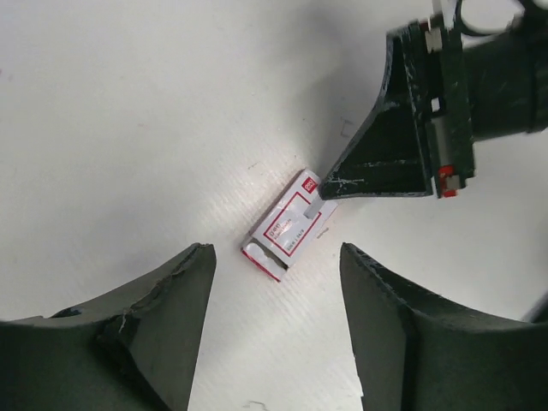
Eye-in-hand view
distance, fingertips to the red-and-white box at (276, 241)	103 mm
